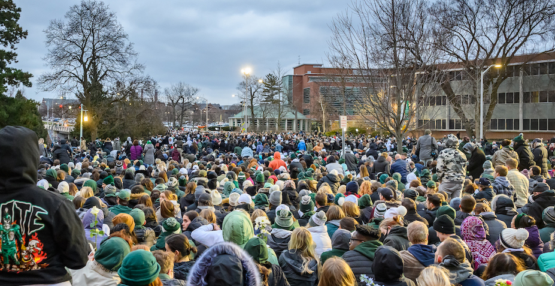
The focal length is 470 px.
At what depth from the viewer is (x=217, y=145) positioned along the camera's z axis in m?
30.3

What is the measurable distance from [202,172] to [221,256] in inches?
337

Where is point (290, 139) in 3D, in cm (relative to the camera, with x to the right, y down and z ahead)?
(97, -26, 3575)

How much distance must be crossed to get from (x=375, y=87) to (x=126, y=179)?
32.8ft

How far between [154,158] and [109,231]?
14607mm

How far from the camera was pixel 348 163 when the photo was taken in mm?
17267

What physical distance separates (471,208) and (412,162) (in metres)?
9.92

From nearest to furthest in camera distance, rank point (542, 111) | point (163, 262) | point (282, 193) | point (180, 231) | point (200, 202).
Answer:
point (163, 262) → point (180, 231) → point (200, 202) → point (282, 193) → point (542, 111)

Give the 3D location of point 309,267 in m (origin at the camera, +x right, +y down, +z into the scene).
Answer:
(0.34, 1.35, 5.16)

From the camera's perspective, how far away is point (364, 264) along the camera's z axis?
487cm

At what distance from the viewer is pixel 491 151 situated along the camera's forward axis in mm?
23594

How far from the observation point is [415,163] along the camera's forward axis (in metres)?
17.0

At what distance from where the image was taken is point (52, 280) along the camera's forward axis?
2.52m

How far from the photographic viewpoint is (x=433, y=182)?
33.2 ft

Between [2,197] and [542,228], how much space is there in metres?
7.42

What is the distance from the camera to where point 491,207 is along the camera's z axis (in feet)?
26.1

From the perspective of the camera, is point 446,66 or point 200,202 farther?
point 446,66

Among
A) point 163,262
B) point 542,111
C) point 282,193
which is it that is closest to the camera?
point 163,262

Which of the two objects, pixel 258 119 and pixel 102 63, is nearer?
pixel 102 63

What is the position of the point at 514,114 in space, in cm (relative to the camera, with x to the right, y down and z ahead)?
(2495, -294, 5138)

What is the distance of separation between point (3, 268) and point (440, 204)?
6.74 meters

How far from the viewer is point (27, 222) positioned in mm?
2474

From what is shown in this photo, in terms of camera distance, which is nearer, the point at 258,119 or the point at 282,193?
the point at 282,193
